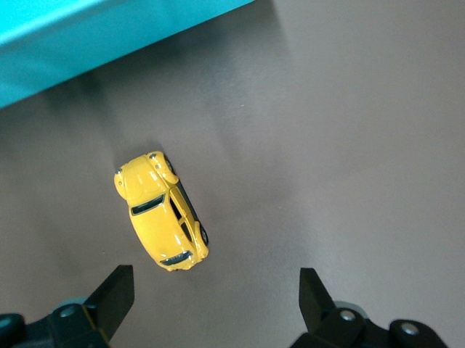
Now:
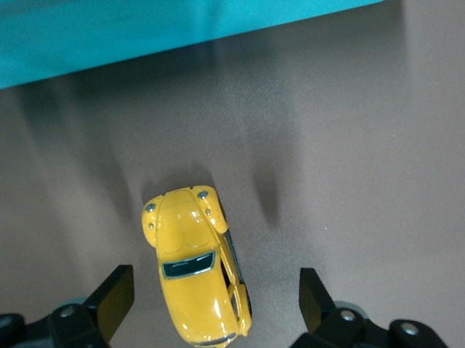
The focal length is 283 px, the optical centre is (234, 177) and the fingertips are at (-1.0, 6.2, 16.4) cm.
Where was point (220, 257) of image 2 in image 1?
[169, 197]
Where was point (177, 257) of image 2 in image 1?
[140, 201]
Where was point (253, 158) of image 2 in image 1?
[190, 125]
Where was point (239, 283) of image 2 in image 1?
[193, 219]
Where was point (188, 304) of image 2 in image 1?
[150, 231]
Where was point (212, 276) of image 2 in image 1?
[163, 209]
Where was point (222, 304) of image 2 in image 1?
[175, 229]
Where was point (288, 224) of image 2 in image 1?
[223, 173]
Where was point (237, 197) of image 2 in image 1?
[183, 157]
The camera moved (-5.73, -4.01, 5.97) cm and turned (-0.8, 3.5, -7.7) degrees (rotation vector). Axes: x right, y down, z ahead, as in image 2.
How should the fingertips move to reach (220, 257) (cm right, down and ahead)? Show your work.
In image 1: (169, 197)
Lens distortion: small
Without the rotation = (169, 197) rotated by (0.8, -3.5, 7.7) degrees = (149, 183)
Shift in y = 183 - 257 = -74 px
Pixels from centre = 183 - 177 = 6 px
Depth = (focal length * move down - pixels from centre * move ahead) / shift = (283 * (-4.01) - 6 * 5.97) / (-74) = (-1134.83 - 35.82) / (-74) = -1170.65 / (-74) = 15.8 cm
Right of the camera = (x - centre x) * depth / focal length = (220 - 234) * 15.8 / 283 = -0.8 cm
Down from the camera = (y - centre y) * depth / focal length = (257 - 177) * 15.8 / 283 = 4.5 cm
From the fingertips = (right, down, depth) - fingertips = (-0.8, 4.5, 15.8) - (-1.0, 6.2, 16.4) = (0.2, -1.7, -0.6) cm
Between the fingers? maybe
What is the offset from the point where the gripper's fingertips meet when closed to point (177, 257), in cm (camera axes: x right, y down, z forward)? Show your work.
In image 1: (140, 201)
Lens distortion: small
Without the rotation = (140, 201) rotated by (0.8, -3.5, 7.7) degrees = (118, 183)
Shift in y = 183 - 257 = -74 px
Pixels from centre = 183 - 177 = 6 px
Depth = (focal length * move down - pixels from centre * move ahead) / shift = (283 * (-4.01) - 6 * 5.97) / (-74) = (-1134.83 - 35.82) / (-74) = -1170.65 / (-74) = 15.8 cm
Right of the camera = (x - centre x) * depth / focal length = (177 - 234) * 15.8 / 283 = -3.2 cm
Down from the camera = (y - centre y) * depth / focal length = (257 - 177) * 15.8 / 283 = 4.5 cm
From the fingertips = (right, down, depth) - fingertips = (-3.2, 4.5, 15.8) - (-1.0, 6.2, 16.4) = (-2.2, -1.7, -0.6) cm
Between the fingers? maybe
